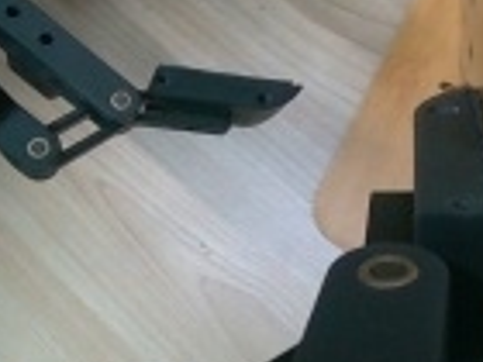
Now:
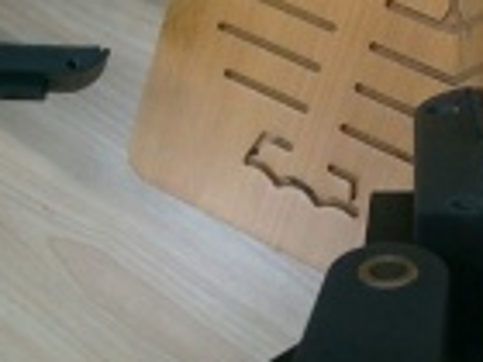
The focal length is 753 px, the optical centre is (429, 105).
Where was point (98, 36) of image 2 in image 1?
[293, 72]
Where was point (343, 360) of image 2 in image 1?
on the gripper
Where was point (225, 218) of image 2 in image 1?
hidden
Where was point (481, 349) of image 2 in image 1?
on the gripper
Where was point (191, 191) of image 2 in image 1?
hidden
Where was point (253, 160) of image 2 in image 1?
hidden
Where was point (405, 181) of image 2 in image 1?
out of view
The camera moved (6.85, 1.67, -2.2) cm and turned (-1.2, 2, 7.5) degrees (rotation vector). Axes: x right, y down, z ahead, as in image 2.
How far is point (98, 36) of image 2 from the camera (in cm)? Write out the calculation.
In image 1: (293, 72)
Lens distortion: small
Corrected for the turn = (293, 72) rotated by (1.2, -2, -7.5) degrees = (261, 76)
Parallax in x = 261 - 98 = 163 px
Pixels from centre = 261 - 429 = -168 px
Depth = (focal length * move right - pixels from centre * move ahead) / parallax = (753 * 6.85 - (-168) * (-2.2)) / 163 = (5158.05 - 369.6) / 163 = 4788.45 / 163 = 29.4 cm
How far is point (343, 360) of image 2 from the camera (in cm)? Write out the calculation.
In image 1: it moves with the camera, so can't triangulate
Depth ~ 6.0 cm
